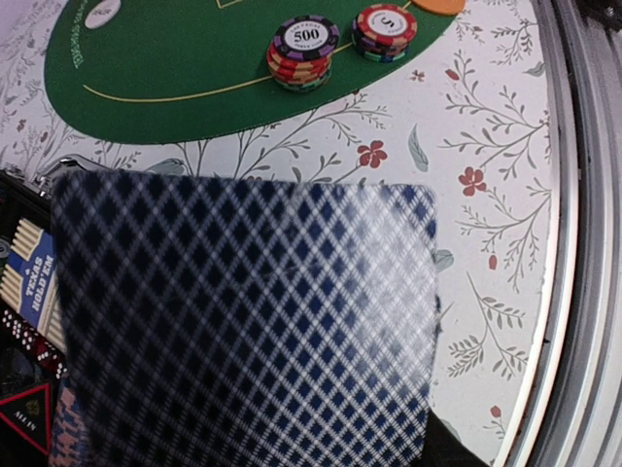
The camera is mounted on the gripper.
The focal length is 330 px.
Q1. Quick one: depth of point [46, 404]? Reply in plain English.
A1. 16.0 cm or so.

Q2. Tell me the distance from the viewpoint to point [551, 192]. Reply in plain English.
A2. Around 17.1 cm.

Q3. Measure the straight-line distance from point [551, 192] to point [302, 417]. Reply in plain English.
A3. It's about 20.5 cm.

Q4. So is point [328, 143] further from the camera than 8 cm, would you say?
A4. yes

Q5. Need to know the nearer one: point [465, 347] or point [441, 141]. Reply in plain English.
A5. Closer: point [465, 347]

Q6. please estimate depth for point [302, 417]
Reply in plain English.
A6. I'd estimate 4.9 cm.

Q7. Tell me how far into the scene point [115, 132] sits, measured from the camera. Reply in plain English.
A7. About 21.7 cm.

